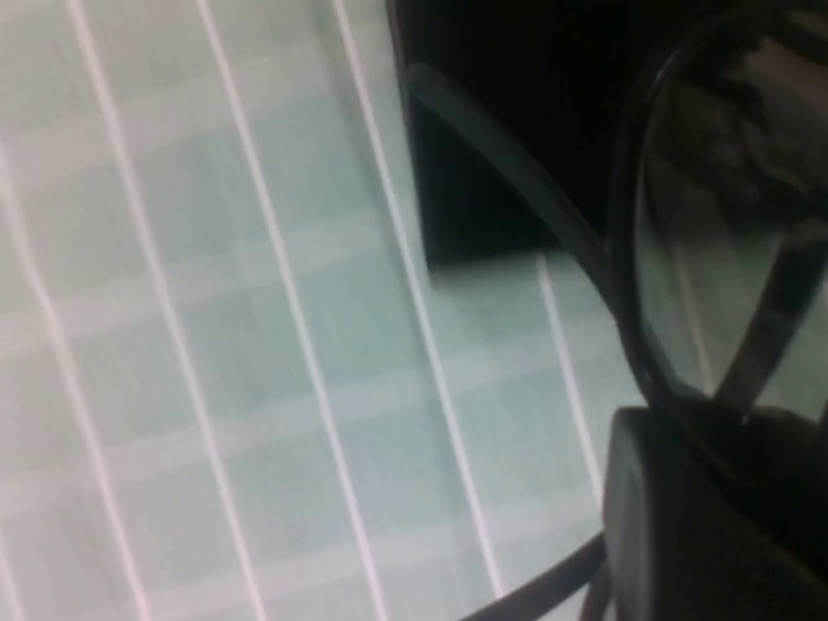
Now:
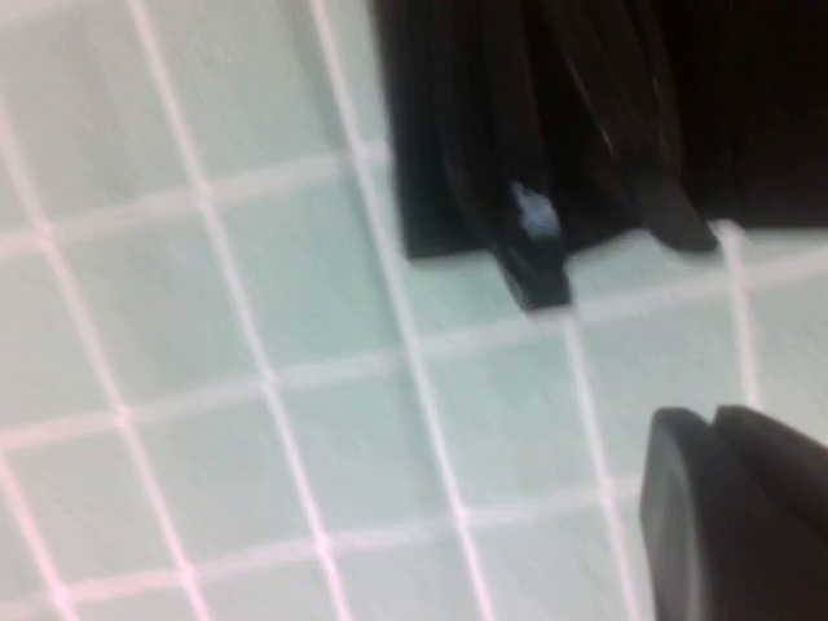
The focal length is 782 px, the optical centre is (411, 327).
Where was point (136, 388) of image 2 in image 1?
[221, 421]
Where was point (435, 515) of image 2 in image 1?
[459, 527]
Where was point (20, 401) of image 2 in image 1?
[129, 434]
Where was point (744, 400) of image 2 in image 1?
hidden
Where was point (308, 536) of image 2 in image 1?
[354, 548]
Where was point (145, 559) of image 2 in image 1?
[218, 573]
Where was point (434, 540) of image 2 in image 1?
[459, 550]
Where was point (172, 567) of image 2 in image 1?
[240, 579]
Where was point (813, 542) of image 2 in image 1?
on the gripper
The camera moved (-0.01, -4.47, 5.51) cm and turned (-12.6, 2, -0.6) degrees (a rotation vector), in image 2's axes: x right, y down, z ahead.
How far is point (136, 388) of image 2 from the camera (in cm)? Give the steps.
Match in image 1: (221, 421)
Lens distortion: small
Without the rotation = (221, 421) rotated by (12.6, -2, 0.6) degrees = (192, 246)
Shift in y = 246 - 388 = -142 px
Pixels from centre = 246 - 327 = -81 px
Depth = (focal length * move down - pixels from centre * move ahead) / shift = (782 * (-4.47) - (-81) * 5.51) / (-142) = (-3495.54 - (-446.31)) / (-142) = -3049.23 / (-142) = 21.5 cm
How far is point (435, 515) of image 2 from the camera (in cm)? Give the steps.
Match in image 1: (459, 527)
Lens distortion: small
Without the rotation = (459, 527) rotated by (12.6, -2, 0.6) degrees = (429, 351)
Shift in y = 351 - 515 = -164 px
Pixels from centre = 351 - 327 = 24 px
Depth = (focal length * move down - pixels from centre * move ahead) / shift = (782 * (-4.47) - 24 * 5.51) / (-164) = (-3495.54 - 132.24) / (-164) = -3627.78 / (-164) = 22.1 cm
